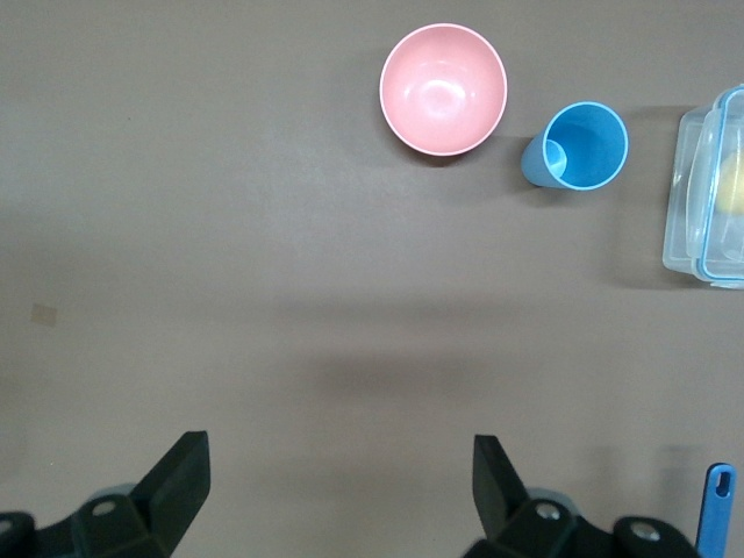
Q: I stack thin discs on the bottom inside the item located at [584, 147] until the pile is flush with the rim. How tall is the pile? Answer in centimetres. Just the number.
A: 10
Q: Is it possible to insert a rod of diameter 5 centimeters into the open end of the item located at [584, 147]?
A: yes
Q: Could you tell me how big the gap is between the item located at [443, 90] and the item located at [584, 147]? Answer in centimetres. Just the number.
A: 4
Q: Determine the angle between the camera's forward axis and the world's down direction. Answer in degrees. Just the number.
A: 6
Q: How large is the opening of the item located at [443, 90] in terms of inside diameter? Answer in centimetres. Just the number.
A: 13
